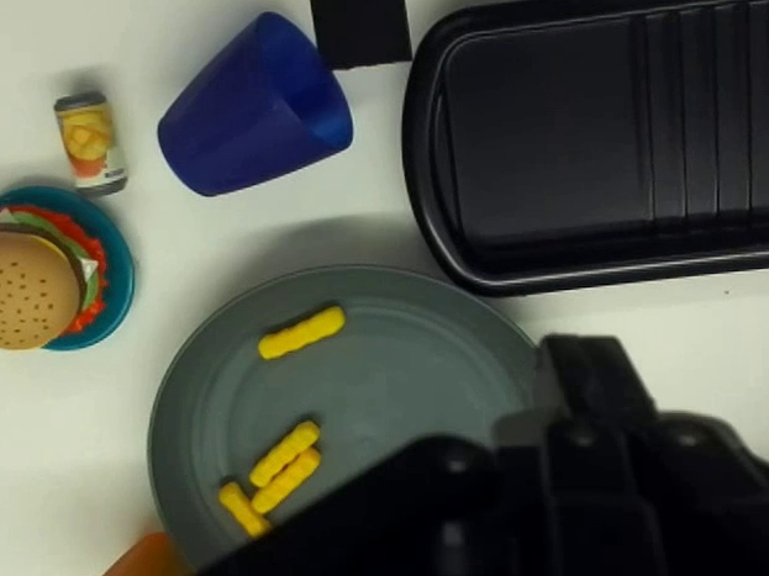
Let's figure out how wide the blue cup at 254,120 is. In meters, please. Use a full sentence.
The real-world width of the blue cup at 254,120 is close to 0.067 meters.
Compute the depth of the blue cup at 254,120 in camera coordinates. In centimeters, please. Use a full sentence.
In this image, the depth of the blue cup at 254,120 is roughly 43.2 centimeters.
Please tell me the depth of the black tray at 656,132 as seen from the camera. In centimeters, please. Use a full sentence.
From the viewpoint of this photo, the black tray at 656,132 is 49.2 centimeters away.
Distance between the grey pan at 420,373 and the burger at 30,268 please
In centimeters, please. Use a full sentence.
Measured in 3D, the distance from the grey pan at 420,373 to the burger at 30,268 is 22.4 centimeters.
